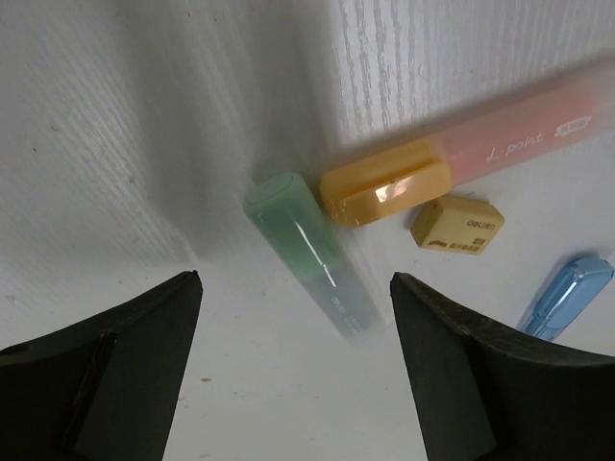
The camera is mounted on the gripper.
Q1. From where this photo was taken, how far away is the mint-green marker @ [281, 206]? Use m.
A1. Roughly 0.125 m from the viewpoint.

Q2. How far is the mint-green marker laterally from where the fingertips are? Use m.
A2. Approximately 0.004 m left.

